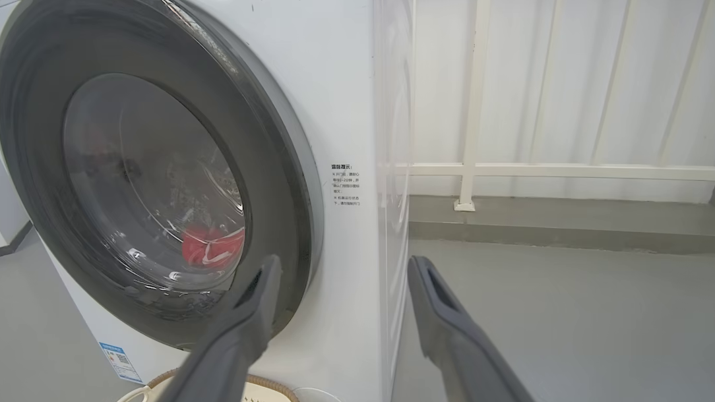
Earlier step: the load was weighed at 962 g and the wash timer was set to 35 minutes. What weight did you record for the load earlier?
I recorded the load at 962 g.
Need to know if the spot at x=568, y=397 is further from the camera than the white railing located at x=572, y=171. Format: JSON
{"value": false}
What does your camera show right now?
My gripper is in front of a white front-loading washing machine with a red item inside, next to a white railing.
What's the camera depth reading for the spot at x=342, y=308 (mm)? Format: JSON
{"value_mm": 414}
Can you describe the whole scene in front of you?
A white washing machine with a large dark round door fills the left side, and something red is visible through its glass. To the right are a grey floor, a low grey ledge and a white railing against a white background. My two dark gripper fingers reach in from the bottom, near the edge of a light-coloured item with a brown rim.
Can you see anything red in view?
Yes, there is.
Is the spot at x=324, y=16 further back in the scene than the spot at x=566, y=254? Format: JSON
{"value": false}
